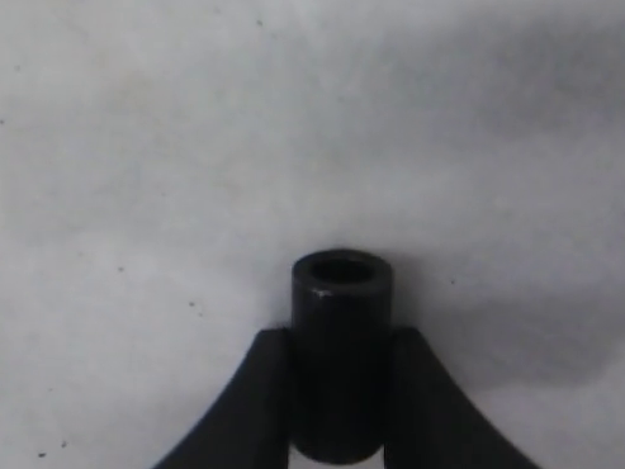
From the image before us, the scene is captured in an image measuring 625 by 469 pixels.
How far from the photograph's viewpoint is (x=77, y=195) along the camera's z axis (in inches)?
4.58

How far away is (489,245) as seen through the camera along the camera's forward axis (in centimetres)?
11.5

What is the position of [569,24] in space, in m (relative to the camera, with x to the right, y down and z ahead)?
(0.042, -0.035, 0.099)

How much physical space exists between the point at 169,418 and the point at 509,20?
4.03 inches

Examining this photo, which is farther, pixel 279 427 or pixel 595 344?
pixel 595 344

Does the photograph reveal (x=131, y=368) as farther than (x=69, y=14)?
Yes

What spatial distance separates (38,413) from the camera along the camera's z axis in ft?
0.45

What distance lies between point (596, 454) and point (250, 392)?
85 millimetres

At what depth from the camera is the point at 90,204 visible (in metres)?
0.12

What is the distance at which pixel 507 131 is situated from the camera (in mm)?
107

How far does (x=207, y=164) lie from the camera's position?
11.2cm

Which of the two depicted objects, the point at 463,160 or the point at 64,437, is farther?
the point at 64,437

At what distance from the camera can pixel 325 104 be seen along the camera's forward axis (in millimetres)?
107

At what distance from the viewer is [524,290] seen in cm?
11.9

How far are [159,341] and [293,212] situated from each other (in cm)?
3.9

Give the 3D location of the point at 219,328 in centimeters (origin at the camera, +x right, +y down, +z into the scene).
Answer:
(-1.8, 1.9, 12.6)

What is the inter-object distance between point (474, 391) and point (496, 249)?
0.03m

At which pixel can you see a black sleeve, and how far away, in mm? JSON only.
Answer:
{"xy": [342, 288], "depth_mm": 101}
